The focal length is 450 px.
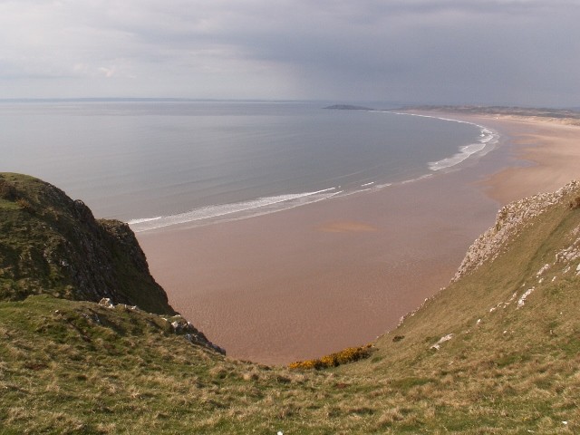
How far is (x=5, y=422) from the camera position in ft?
39.4

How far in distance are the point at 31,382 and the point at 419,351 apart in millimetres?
17665

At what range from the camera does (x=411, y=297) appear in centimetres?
4050

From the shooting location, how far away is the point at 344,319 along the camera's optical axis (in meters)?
37.4

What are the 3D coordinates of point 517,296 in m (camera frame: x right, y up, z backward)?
(12.50, -4.37, -24.78)

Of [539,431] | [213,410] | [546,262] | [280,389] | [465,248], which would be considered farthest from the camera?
[465,248]

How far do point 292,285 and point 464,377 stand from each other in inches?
1075

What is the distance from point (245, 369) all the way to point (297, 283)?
24686 millimetres

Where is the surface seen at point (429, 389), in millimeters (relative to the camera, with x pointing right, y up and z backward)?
(5140, -6346, -16625)

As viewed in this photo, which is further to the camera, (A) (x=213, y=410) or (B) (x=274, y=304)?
(B) (x=274, y=304)

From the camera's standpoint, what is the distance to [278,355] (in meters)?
32.6

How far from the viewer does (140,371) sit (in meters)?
17.8

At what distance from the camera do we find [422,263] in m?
48.3

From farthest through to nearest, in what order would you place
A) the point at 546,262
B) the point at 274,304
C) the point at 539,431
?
1. the point at 274,304
2. the point at 546,262
3. the point at 539,431

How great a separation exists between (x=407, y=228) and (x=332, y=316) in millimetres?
27186

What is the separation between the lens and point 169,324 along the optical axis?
23766mm

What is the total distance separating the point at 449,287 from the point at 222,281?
21658mm

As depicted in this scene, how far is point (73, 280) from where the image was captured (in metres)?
26.5

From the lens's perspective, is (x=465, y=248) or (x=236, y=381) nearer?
(x=236, y=381)

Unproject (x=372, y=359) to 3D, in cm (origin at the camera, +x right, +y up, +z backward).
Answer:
(477, -817, -2591)

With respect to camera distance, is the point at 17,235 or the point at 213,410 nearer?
the point at 213,410

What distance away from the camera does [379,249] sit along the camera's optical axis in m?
53.1

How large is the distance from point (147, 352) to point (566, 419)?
15.9 meters
